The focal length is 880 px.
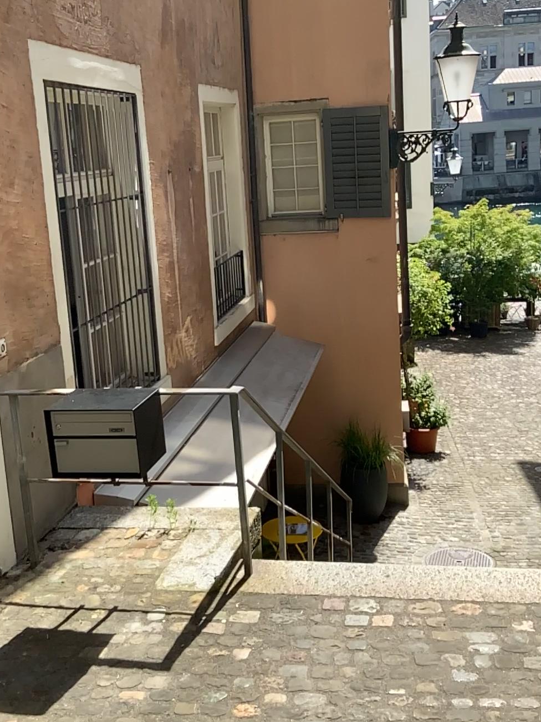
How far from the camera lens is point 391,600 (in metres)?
3.85

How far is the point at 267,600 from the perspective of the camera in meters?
3.91

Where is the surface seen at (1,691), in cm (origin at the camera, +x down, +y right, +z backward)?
(123, -100, -338)

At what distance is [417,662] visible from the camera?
339 cm

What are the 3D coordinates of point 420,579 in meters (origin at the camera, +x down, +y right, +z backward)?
(0.97, 0.67, -4.00)

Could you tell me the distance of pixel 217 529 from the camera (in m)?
4.64

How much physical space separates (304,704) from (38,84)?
11.0ft

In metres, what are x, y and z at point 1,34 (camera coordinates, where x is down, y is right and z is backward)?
(-1.60, -1.32, -4.26)

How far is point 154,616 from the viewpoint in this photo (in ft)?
12.6

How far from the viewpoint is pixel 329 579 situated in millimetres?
4099

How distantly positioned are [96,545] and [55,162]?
2082mm

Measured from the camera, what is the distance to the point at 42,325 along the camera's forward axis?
4821 millimetres

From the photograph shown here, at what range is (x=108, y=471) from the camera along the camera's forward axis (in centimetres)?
388

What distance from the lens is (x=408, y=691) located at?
3221 millimetres
